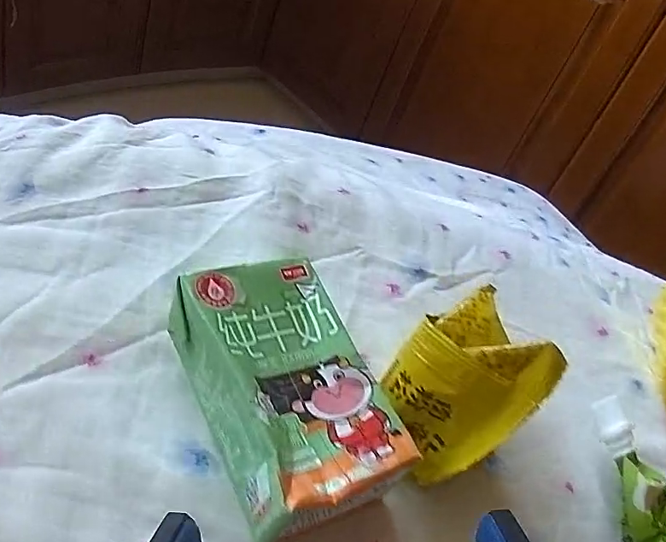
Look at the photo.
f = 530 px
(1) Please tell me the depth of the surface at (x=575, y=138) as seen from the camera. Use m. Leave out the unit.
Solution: 0.806
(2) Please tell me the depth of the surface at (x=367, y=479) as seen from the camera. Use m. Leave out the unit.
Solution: 0.155
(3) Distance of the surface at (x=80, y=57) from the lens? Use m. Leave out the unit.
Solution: 1.142
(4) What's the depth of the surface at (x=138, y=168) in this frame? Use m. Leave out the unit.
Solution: 0.284
